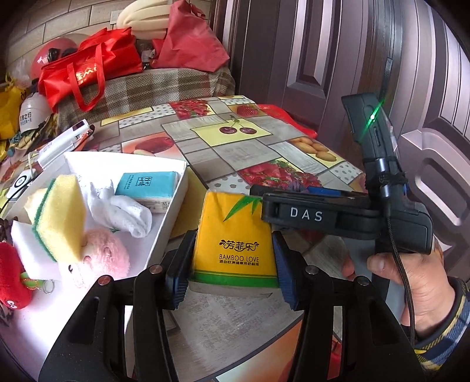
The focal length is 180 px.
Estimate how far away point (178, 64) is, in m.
0.53
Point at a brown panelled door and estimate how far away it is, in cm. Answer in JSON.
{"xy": [308, 59], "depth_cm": 54.8}
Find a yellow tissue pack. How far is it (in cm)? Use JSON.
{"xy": [235, 238], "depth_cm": 10.5}
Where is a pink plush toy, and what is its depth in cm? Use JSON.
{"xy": [103, 256], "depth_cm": 10.3}
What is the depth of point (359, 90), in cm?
35.7
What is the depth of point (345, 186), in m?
0.27
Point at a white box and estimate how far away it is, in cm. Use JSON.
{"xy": [173, 206], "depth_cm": 16.8}
